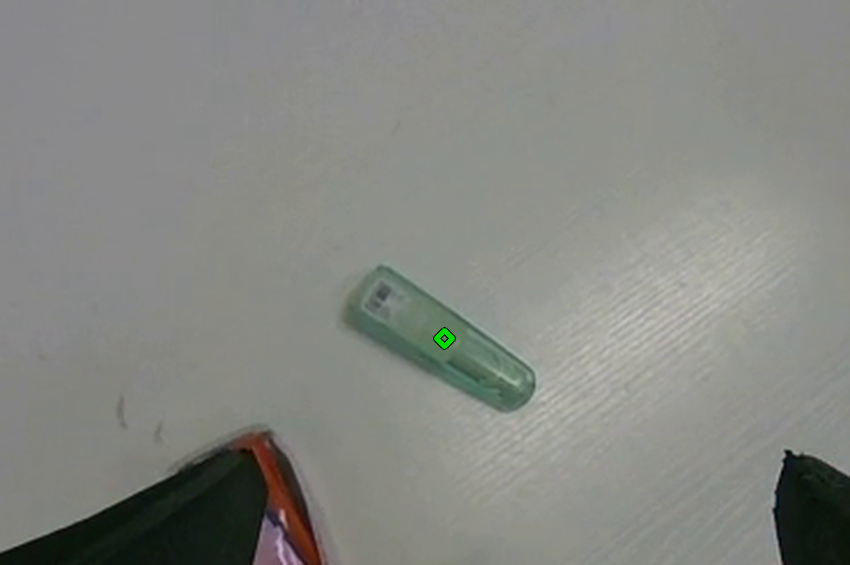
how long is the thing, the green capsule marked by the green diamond 86 millimetres
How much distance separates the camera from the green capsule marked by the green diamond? 372 millimetres
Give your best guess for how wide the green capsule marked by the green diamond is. 27 millimetres
